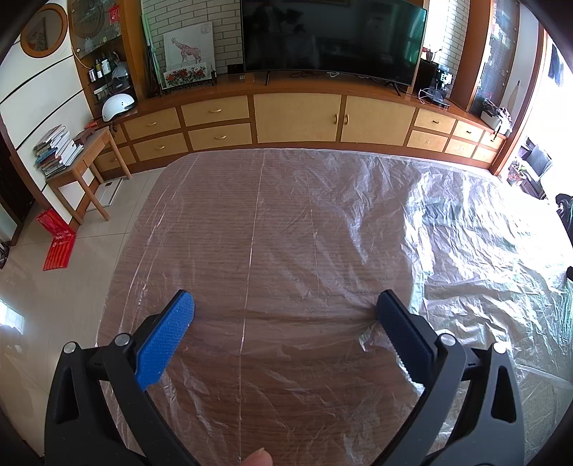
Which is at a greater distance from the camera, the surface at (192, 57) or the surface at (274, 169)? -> surface at (192, 57)
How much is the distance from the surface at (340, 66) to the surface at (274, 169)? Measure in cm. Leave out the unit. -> 148.7
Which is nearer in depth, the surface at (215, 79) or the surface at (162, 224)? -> surface at (162, 224)
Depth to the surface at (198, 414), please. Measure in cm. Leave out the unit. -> 7.5
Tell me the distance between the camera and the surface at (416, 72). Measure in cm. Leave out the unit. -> 104.9
